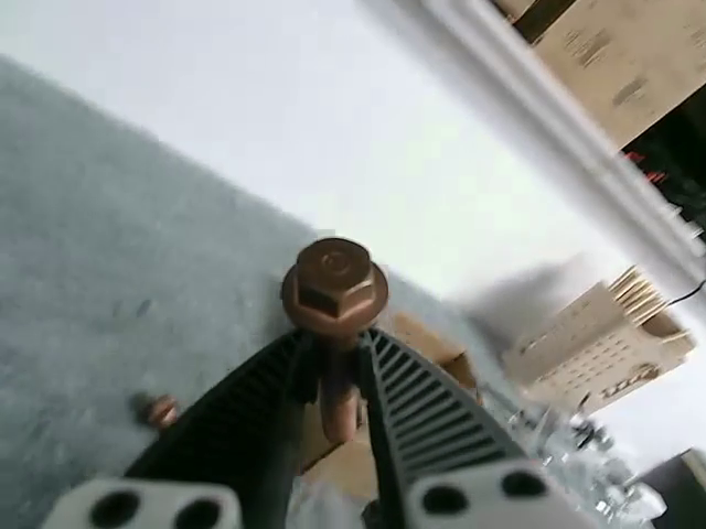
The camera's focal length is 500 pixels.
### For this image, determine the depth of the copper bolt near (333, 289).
0.11 meters

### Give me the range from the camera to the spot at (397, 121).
0.48 meters

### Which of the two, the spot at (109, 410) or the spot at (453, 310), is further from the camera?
The spot at (453, 310)

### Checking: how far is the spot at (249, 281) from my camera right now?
0.40 meters

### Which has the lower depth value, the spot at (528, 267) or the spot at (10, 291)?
The spot at (10, 291)

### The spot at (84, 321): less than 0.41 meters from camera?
Yes

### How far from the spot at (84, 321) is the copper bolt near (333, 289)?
0.21 meters

